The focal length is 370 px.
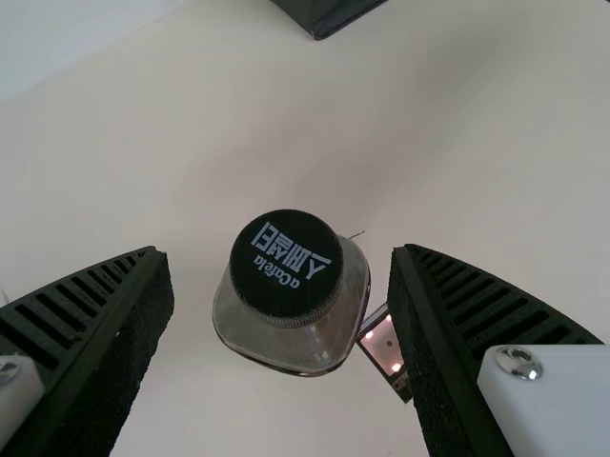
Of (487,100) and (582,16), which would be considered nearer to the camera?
(487,100)

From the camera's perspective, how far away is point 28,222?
0.310 m

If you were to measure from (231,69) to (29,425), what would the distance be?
0.362 metres

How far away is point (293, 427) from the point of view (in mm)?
253

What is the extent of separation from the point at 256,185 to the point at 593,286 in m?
0.282

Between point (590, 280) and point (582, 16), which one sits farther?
point (582, 16)

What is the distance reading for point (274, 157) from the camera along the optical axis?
33.3 cm

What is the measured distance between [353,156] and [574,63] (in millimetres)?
254

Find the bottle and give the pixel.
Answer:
(289, 291)

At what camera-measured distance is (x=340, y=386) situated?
0.861 ft

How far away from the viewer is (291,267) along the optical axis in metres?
0.120

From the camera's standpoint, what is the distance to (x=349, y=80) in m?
0.365

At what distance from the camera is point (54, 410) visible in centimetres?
6.3

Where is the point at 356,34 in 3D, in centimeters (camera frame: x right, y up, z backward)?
(5.4, 19.7, -38.8)

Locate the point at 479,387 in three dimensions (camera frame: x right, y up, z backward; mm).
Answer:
(32, -30, -68)

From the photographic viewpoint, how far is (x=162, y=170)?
32.8 centimetres

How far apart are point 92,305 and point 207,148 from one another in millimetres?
265
